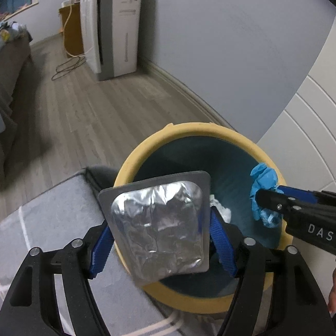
Q1. the foil blister pack @ (x=159, y=227) further from lens than the spot at (x=291, y=168)
A1. no

Q2. how far away is the spot at (x=265, y=207) from the spot at (x=132, y=251)
A2. about 128 millimeters

Q3. which one is more distant the spot at (x=265, y=207) or the spot at (x=172, y=159)
A3. the spot at (x=172, y=159)

Q4. Is the spot at (x=173, y=161) nearer to the camera than the spot at (x=57, y=58), or the other way round?
A4. the spot at (x=173, y=161)

Q5. Along the viewing direction, how far away is the spot at (x=289, y=154)?
A5. about 250 millimeters

Q6. The foil blister pack @ (x=159, y=227) to the spot at (x=289, y=154), how far?
A6. about 302 millimeters

Q7. Length of the straight line joining the spot at (x=172, y=159) and the spot at (x=291, y=168)?
A7. about 249 millimeters

